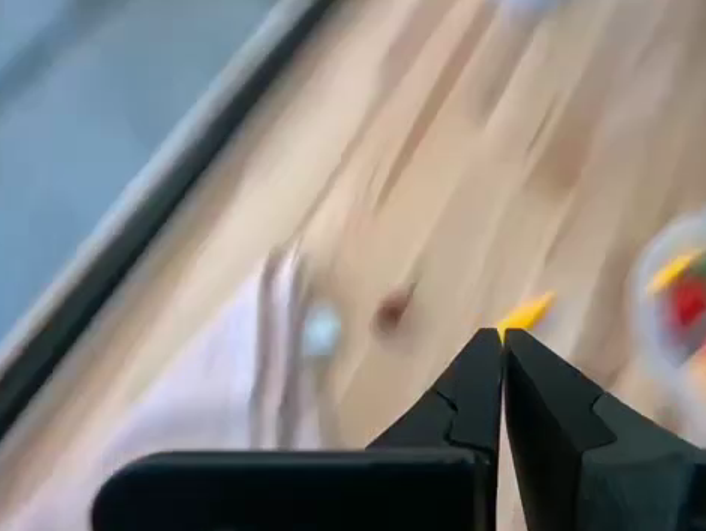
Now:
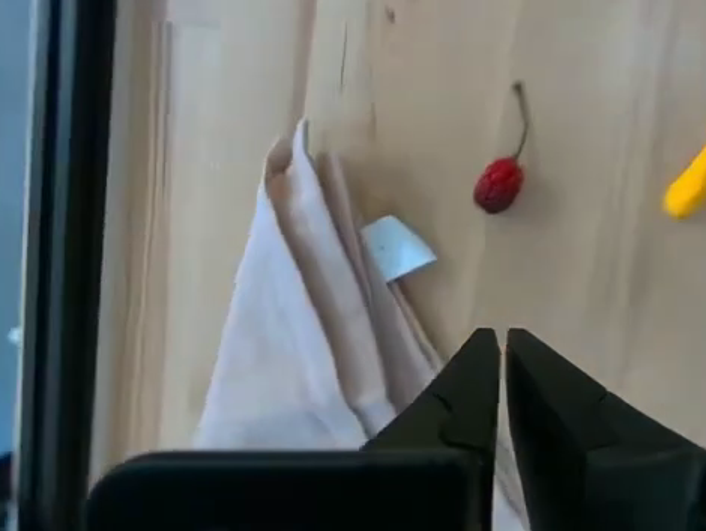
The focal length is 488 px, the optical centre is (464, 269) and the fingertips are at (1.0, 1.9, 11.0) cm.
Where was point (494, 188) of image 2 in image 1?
[392, 306]
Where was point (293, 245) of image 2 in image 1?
[261, 305]
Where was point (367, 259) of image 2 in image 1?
[300, 333]
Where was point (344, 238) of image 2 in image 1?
[294, 313]
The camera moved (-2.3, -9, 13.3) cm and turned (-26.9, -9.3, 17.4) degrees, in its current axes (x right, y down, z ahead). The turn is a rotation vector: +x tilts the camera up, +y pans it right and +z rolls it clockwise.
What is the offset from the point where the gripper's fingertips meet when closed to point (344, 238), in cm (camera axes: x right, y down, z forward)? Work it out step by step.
Same point in image 1: (294, 313)
Lens distortion: small
Without the rotation = (294, 313) rotated by (26.9, 9.3, -17.4) degrees = (359, 120)
Disparity in y = 120 - 238 = -118 px
Pixels from centre = 120 - 269 = -149 px
Depth = (focal length × move down - pixels from centre × move ahead) / disparity = (488 × (-9) - (-149) × 13.3) / (-118) = (-4392 - (-1981.7)) / (-118) = -2410.3 / (-118) = 20.4 cm
Right of the camera = (x - centre x) × depth / focal length = (344 - 464) × 20.4 / 488 = -5.0 cm
Down from the camera = (y - centre y) × depth / focal length = (238 - 269) × 20.4 / 488 = -1.3 cm
From the fingertips = (right, down, depth) - fingertips = (-5.0, -1.3, 20.4) - (1.0, 1.9, 11.0) = (-6.0, -3.2, 9.4) cm
Between the fingers? no
